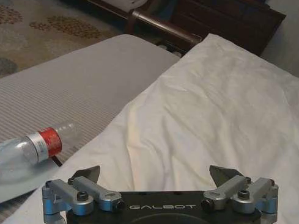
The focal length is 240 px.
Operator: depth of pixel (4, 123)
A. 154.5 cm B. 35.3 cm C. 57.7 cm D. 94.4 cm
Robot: C
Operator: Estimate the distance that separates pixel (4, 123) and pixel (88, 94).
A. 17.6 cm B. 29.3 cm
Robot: B
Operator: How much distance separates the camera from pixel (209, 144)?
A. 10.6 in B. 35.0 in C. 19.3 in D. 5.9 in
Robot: C
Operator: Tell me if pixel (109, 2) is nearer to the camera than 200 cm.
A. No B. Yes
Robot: A
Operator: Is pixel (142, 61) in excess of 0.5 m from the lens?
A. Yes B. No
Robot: A
